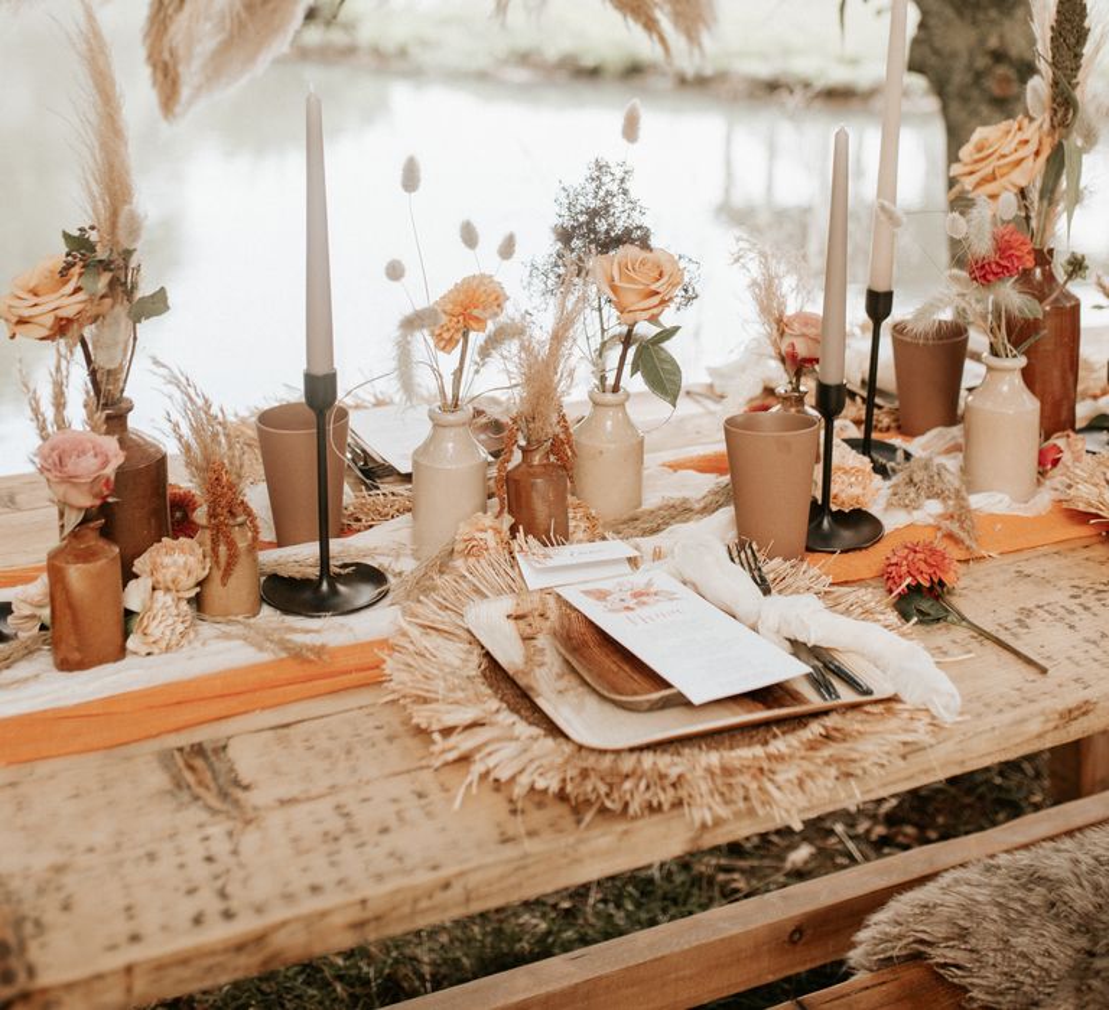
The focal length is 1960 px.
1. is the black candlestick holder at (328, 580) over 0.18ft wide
yes
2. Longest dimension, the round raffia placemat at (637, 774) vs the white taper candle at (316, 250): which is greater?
the round raffia placemat
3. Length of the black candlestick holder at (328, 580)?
around 0.7ft
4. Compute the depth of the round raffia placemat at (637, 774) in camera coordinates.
around 4.5ft
